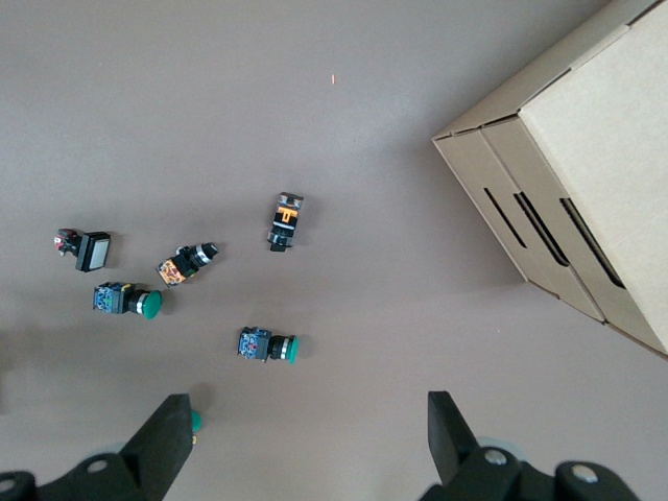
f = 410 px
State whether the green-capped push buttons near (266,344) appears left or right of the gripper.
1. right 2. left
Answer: 2. left
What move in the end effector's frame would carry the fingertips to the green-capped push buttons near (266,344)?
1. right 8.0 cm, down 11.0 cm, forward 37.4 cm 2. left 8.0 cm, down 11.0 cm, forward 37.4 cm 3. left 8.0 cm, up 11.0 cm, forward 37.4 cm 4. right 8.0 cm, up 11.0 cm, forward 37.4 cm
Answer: 2. left 8.0 cm, down 11.0 cm, forward 37.4 cm
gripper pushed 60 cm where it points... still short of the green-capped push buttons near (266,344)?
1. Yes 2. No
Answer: 2. No
